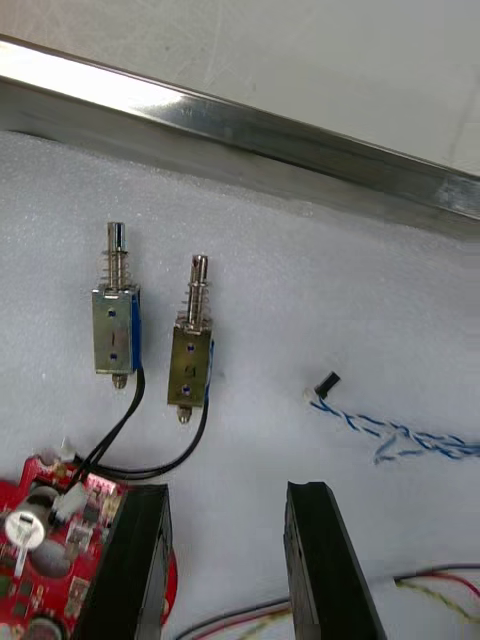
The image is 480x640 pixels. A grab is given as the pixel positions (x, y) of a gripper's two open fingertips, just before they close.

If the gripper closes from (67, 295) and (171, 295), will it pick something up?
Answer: Yes

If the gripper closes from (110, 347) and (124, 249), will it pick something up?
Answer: No

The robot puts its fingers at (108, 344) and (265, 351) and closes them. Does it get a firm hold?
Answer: No

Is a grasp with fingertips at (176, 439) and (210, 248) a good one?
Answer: Yes

